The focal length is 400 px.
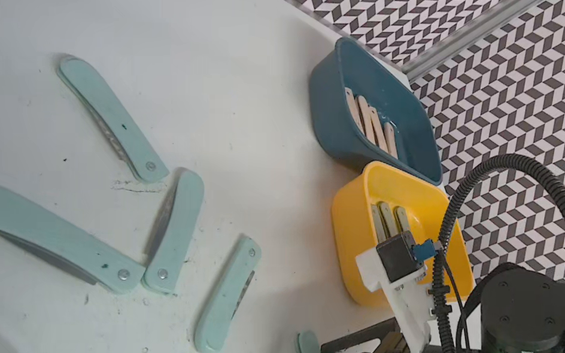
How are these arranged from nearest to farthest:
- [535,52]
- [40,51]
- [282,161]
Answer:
1. [40,51]
2. [282,161]
3. [535,52]

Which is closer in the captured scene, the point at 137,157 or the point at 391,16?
the point at 137,157

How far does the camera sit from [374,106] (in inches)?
26.71

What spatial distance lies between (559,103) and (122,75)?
2.435 feet

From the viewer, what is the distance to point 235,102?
0.47 metres

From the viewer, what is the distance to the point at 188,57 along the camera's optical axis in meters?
0.45

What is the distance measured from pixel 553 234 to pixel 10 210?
0.80 meters

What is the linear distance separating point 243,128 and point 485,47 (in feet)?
2.08

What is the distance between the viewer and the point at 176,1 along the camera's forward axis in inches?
18.49

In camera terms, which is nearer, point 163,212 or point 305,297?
point 163,212

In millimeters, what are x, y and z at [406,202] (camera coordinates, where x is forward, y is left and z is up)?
(599, -193, -40)

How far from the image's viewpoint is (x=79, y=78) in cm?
35.1

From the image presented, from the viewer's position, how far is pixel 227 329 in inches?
13.94

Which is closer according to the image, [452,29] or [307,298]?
[307,298]

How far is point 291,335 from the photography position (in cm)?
39.6

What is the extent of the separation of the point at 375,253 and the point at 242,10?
1.199 feet

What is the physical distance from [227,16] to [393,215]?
32.9cm

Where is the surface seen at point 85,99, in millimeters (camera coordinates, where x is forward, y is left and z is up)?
(353, 138, 53)

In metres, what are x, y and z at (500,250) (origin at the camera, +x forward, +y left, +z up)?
(0.772, -0.461, -0.151)

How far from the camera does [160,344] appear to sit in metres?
0.32

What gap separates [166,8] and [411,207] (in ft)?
1.35

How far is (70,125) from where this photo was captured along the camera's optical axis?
1.121 ft

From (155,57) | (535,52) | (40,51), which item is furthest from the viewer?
(535,52)
